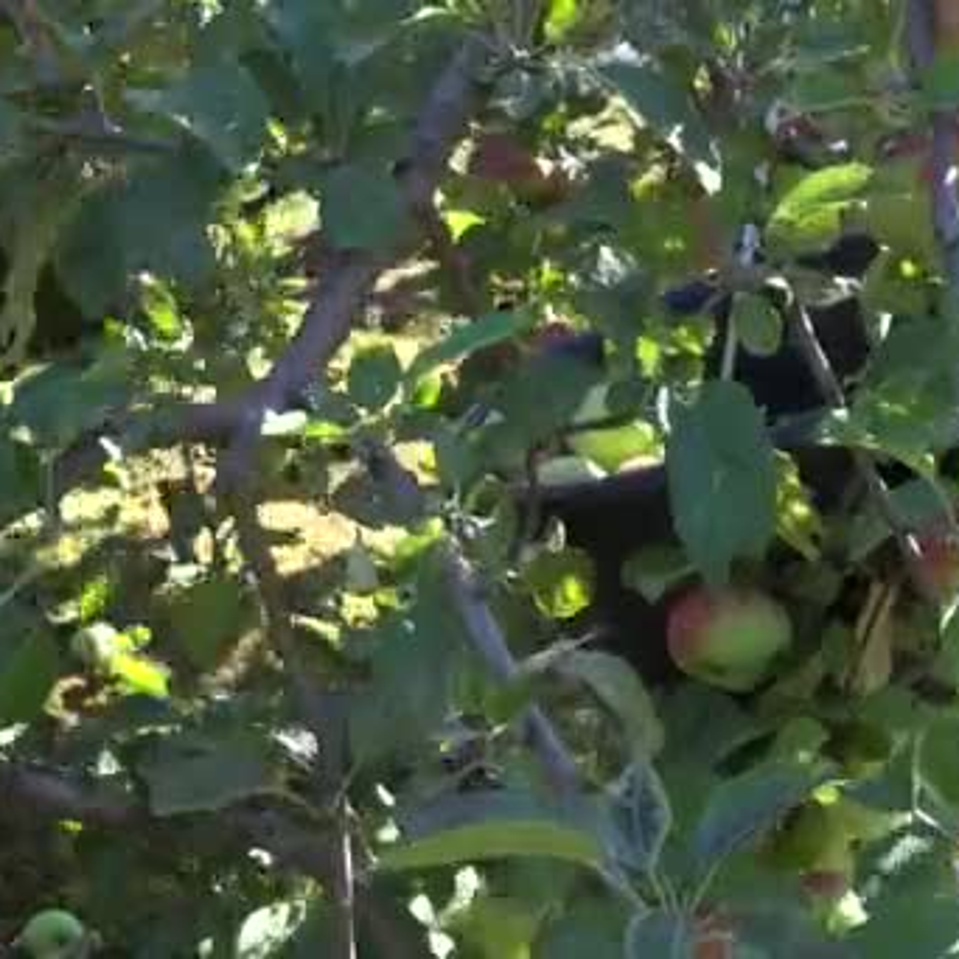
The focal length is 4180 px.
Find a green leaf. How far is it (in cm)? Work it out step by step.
Location: (492, 834)
Opposite edges: (379, 851), (595, 828)
Apparent size = √((595 − 379)² + (851 − 828)²) = 217 px
Actual size ≈ 8.6 cm
Distance from the camera = focal length × actual size / apparent size = 4180 × 8.6 / 217 = 165.7 cm
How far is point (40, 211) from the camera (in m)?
2.237
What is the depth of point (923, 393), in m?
1.913
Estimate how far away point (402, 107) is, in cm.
208.4
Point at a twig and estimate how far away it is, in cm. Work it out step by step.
Location: (859, 455)
Opposite edges: (792, 298), (929, 598)
Apparent size = √((929 − 792)² + (598 − 298)²) = 330 px
Actual size ≈ 16.9 cm
Distance from the camera = focal length × actual size / apparent size = 4180 × 16.9 / 330 = 214.1 cm
